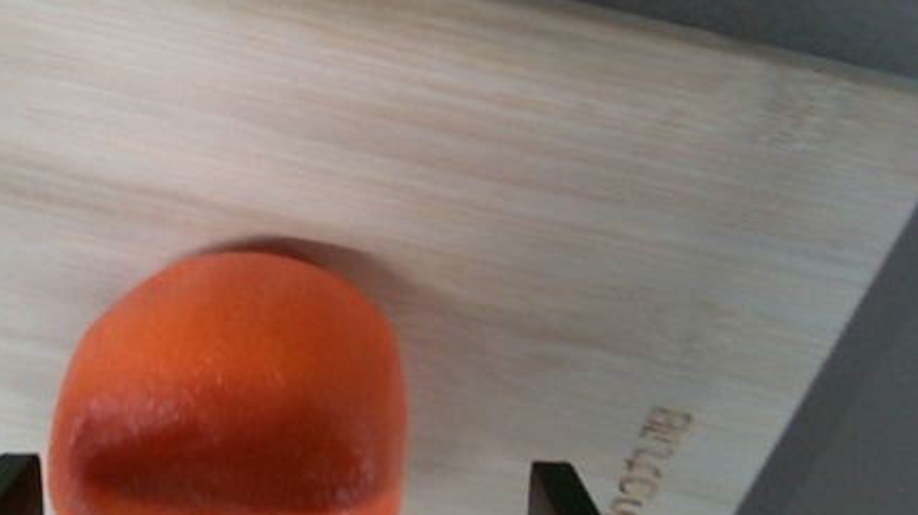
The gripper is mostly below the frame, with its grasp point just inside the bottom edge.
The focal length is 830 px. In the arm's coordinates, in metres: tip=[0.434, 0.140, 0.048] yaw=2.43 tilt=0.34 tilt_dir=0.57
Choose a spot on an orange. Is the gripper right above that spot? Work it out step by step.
Orange: at (231, 433)
Where the gripper would land: (287, 506)
Gap right in the picture ≈ -0.007 m
Gap up in the picture ≈ 0.027 m
Picture right, in the arm's axes = (cos(yaw), sin(yaw)) = (cos(2.43), sin(2.43)) = (-0.757, 0.653)
Picture up, in the arm's axes = (-sin(yaw), cos(yaw)) = (-0.653, -0.757)
Move = gap right × picture right + gap up × picture up = -0.007 × (-0.757, 0.653) + 0.027 × (-0.653, -0.757) = (-0.012, -0.025) m
Goal = tip + move = (0.434, 0.140) + (-0.012, -0.025) = (0.422, 0.115) m
Distance to move = √((-0.012)² + (-0.025)²) = 0.028 m
Lined up (within 0.02 m)? 0.028 ≥ 0.02, so no
